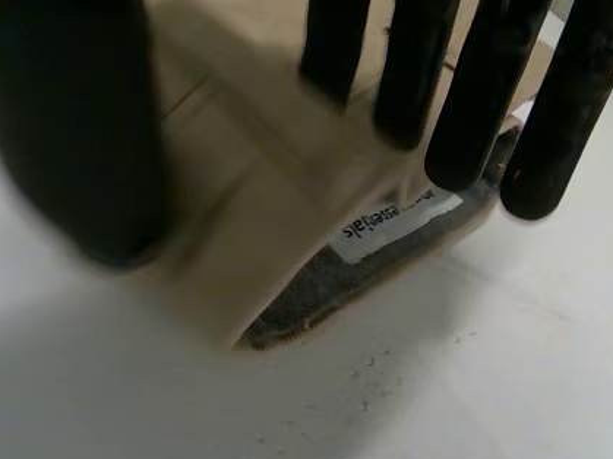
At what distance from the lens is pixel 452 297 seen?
17.1 cm

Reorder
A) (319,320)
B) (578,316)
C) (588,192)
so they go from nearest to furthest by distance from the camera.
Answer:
(319,320), (578,316), (588,192)

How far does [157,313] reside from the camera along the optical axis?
0.398 feet

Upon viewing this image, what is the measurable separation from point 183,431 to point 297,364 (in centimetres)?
3.1

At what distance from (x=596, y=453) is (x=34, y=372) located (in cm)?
14.2

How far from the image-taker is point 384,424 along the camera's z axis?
0.128 metres

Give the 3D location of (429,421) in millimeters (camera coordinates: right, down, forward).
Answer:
(29, 45, 134)

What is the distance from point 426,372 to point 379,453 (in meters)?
0.030

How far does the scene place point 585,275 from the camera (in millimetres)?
220

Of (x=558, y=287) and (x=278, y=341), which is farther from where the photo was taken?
(x=558, y=287)

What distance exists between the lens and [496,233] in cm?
20.9

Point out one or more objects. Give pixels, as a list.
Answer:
- white label (388, 221)

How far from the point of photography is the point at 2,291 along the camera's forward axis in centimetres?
11.0

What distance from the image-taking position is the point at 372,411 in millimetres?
129

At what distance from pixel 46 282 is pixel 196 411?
0.127 feet

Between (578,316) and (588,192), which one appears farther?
(588,192)

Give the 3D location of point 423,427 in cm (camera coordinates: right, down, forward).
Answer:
(2.7, 4.6, 13.3)

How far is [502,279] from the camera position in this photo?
19.0 cm
